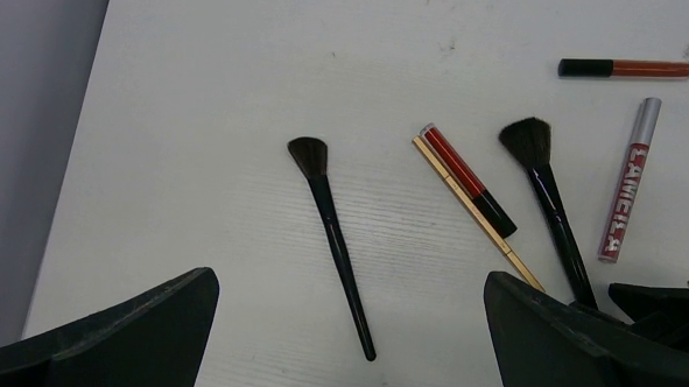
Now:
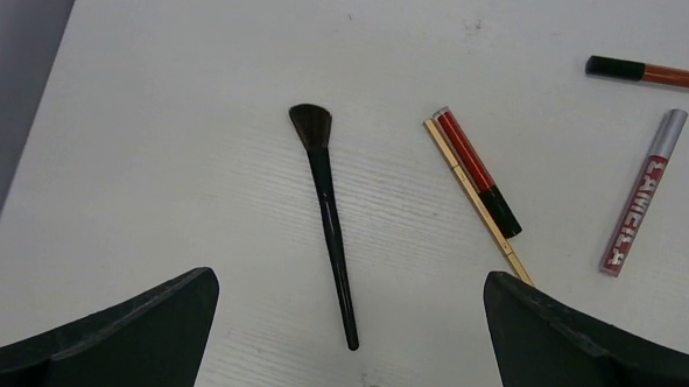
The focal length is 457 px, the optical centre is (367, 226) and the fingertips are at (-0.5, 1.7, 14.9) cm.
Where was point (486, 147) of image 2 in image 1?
[473, 155]
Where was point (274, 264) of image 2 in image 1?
[288, 287]
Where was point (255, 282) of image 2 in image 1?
[273, 306]
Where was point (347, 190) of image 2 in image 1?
[349, 211]
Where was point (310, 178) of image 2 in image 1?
[313, 205]
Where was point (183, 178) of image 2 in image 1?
[198, 218]
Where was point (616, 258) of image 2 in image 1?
[612, 244]
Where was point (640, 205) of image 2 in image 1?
[628, 192]
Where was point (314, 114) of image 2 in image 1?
[310, 146]
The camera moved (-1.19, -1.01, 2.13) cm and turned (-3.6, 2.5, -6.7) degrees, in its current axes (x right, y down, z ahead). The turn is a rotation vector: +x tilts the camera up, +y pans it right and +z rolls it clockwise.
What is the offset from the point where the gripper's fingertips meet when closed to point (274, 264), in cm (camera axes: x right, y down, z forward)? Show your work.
Same point in image 1: (288, 287)
Lens distortion: small
Without the rotation = (288, 287) rotated by (3.6, -2.5, 6.7) degrees = (263, 248)
Parallax in y = 248 - 264 = -16 px
Pixels from centre = 248 - 226 = 22 px
Depth = (focal length · move down - pixels from centre · move ahead) / parallax = (457 · (-1.01) - 22 · 2.13) / (-16) = (-461.57 - 46.86) / (-16) = -508.43 / (-16) = 31.8 cm
Right of the camera = (x - centre x) · depth / focal length = (274 - 367) · 31.8 / 457 = -6.5 cm
Down from the camera = (y - centre y) · depth / focal length = (264 - 226) · 31.8 / 457 = 2.6 cm
Offset = (right, down, depth) - fingertips = (-6.5, 2.6, 31.8) - (-0.5, 1.7, 14.9) = (-6.0, 0.9, 16.9) cm
Would the fingertips close on that exact spot? no
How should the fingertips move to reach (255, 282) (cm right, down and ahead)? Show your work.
Same point in image 1: (273, 306)
Lens distortion: small
Without the rotation = (273, 306) rotated by (3.6, -2.5, 6.7) degrees = (246, 265)
Parallax in y = 265 - 282 = -17 px
Pixels from centre = 265 - 226 = 39 px
Depth = (focal length · move down - pixels from centre · move ahead) / parallax = (457 · (-1.01) - 39 · 2.13) / (-17) = (-461.57 - 83.07) / (-17) = -544.64 / (-17) = 32.0 cm
Right of the camera = (x - centre x) · depth / focal length = (255 - 367) · 32.0 / 457 = -7.8 cm
Down from the camera = (y - centre y) · depth / focal length = (282 - 226) · 32.0 / 457 = 3.9 cm
Offset = (right, down, depth) - fingertips = (-7.8, 3.9, 32.0) - (-0.5, 1.7, 14.9) = (-7.3, 2.2, 17.1) cm
Would the fingertips close on that exact spot? no
